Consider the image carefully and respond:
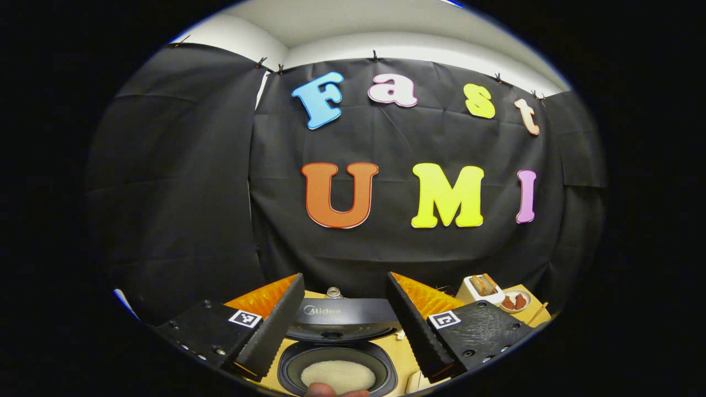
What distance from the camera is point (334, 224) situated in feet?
2.354

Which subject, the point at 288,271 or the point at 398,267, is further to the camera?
the point at 288,271

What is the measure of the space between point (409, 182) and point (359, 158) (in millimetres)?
231

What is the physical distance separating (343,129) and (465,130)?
22.04 inches

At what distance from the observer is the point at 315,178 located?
72.4cm

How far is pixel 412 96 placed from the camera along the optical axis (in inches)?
25.20

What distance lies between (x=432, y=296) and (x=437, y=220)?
2.127 feet

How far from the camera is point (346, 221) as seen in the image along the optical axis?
2.339 ft

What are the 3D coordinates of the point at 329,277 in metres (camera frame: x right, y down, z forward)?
(-0.098, 0.379, 0.700)

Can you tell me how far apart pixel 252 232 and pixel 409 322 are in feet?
2.640

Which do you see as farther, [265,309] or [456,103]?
[456,103]

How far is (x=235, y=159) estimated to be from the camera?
0.617m

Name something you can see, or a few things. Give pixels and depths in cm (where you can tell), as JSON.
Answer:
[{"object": "small bottle", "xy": [333, 291], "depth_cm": 44.3}, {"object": "rice cooker", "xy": [337, 372]}]

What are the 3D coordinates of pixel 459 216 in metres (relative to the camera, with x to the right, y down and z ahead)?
(0.456, 0.075, 0.646)

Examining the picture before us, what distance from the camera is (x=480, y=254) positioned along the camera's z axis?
0.598 metres

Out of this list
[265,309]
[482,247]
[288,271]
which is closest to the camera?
[265,309]

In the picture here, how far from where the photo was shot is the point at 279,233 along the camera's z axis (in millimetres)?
730

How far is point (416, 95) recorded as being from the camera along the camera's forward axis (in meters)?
0.642
